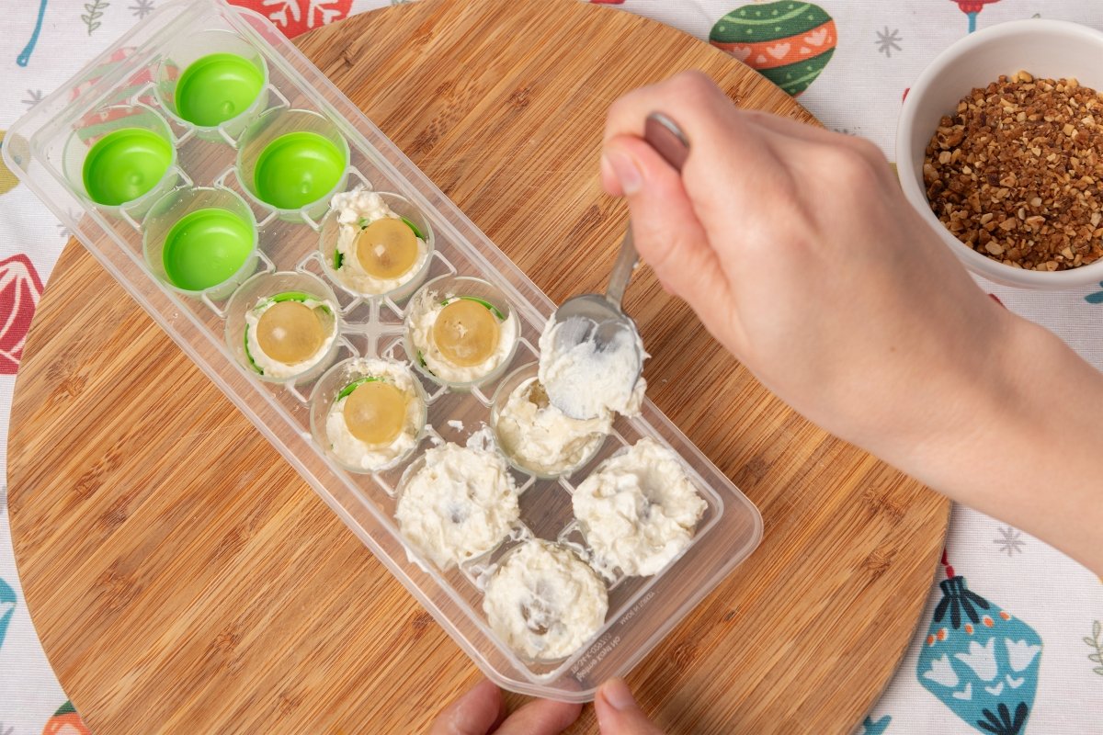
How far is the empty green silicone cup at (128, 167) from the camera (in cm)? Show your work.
Edge pixels: (83, 163), (172, 163)
Real size ≈ 3.3 cm
Size in pixels = 172 − 83 = 89 px
Focal length ≈ 1860 px
Distance = focal length × real size / size in pixels = 1860 × 3.3 / 89 = 69.0 cm
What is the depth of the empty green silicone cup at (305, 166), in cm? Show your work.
Edge pixels: (254, 170), (345, 170)
Real size ≈ 3.3 cm
Size in pixels = 345 − 254 = 91 px
Distance = focal length × real size / size in pixels = 1860 × 3.3 / 91 = 67.5 cm
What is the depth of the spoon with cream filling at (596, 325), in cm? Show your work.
Edge pixels: (648, 115), (588, 420)
Real size ≈ 10.7 cm
Size in pixels = √((648 − 588)² + (420 − 115)²) = 311 px
Distance = focal length × real size / size in pixels = 1860 × 10.7 / 311 = 64.0 cm
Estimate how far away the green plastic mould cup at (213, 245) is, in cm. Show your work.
Edge pixels: (162, 248), (254, 248)
Real size ≈ 3.3 cm
Size in pixels = 254 − 162 = 92 px
Distance = focal length × real size / size in pixels = 1860 × 3.3 / 92 = 66.7 cm
